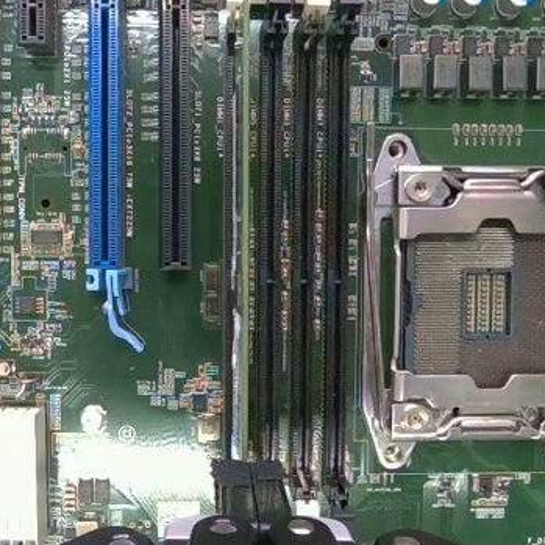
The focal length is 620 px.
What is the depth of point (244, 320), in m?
0.176
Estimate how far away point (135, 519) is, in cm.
19.1
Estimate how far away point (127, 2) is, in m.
0.185
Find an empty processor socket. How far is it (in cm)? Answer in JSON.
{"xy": [492, 297], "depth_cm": 18.8}
